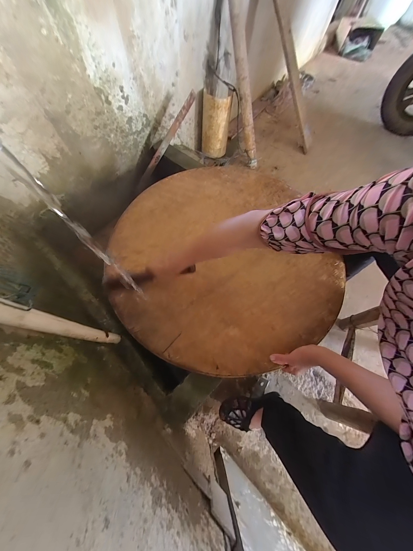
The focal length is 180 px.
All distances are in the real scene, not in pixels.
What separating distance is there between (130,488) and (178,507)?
0.098 m

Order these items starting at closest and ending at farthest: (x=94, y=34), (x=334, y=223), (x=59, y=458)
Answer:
(x=59, y=458), (x=334, y=223), (x=94, y=34)

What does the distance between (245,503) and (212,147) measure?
1.419 m

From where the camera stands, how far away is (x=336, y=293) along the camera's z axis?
54.8 centimetres

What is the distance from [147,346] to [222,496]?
0.323 metres

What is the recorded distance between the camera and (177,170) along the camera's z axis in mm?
879

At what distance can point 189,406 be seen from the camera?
43.2 centimetres

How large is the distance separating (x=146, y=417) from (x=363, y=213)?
1.543ft

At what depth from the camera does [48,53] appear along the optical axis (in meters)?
0.460

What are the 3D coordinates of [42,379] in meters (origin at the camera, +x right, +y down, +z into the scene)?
(-0.191, 0.122, 0.209)

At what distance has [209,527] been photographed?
261 millimetres

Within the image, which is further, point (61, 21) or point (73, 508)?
point (61, 21)

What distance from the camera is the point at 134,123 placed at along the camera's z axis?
0.736 m

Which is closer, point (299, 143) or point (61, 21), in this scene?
point (61, 21)

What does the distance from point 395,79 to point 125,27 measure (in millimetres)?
1857

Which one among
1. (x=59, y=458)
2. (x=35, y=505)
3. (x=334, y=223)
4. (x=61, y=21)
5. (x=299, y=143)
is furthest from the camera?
(x=299, y=143)

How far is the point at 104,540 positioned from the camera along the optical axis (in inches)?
5.52

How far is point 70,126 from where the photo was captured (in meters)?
0.582

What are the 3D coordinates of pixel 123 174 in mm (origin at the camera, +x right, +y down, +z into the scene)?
(-381, -464, 824)

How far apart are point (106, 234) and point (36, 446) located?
37.06 inches

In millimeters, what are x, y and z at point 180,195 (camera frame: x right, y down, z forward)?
(-102, -316, 706)

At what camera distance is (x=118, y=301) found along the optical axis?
51.7 cm

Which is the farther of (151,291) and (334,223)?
(151,291)
